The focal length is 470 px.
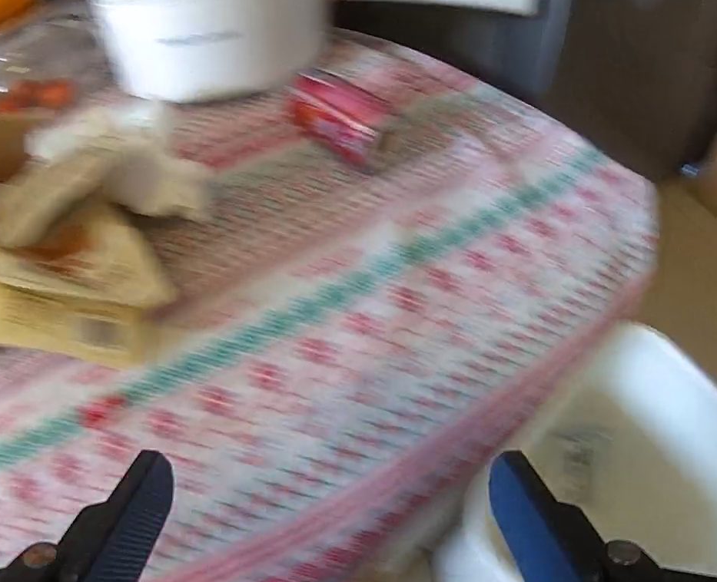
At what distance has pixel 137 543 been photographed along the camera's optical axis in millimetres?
81

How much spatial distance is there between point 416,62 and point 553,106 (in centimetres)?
16.7

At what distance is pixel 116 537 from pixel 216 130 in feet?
1.144

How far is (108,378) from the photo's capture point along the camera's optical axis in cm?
21.7

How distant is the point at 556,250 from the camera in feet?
0.910

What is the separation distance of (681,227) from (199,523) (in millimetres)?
991

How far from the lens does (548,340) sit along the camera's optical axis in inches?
9.35

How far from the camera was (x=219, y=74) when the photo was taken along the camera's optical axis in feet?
1.176

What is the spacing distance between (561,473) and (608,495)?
0.233 feet

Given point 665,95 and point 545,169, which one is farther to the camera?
point 665,95

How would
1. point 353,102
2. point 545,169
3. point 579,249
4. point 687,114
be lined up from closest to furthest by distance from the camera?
point 579,249
point 353,102
point 545,169
point 687,114

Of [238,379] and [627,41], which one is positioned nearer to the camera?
[238,379]

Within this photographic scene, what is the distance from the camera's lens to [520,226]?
29.1 centimetres

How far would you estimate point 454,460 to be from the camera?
20.2 centimetres

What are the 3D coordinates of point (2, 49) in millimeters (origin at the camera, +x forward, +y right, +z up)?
(324, -344, 254)

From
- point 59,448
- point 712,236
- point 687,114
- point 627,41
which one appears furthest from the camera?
point 712,236

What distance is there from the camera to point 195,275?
264 mm

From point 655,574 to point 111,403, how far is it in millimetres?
231

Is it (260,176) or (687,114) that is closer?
(260,176)

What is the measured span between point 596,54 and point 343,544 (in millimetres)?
550

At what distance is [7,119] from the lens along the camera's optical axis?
211 mm

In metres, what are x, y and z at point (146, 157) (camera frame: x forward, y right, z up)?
(0.255, -0.125, 0.082)

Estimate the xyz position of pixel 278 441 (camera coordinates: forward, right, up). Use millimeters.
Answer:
(201, -36, -67)
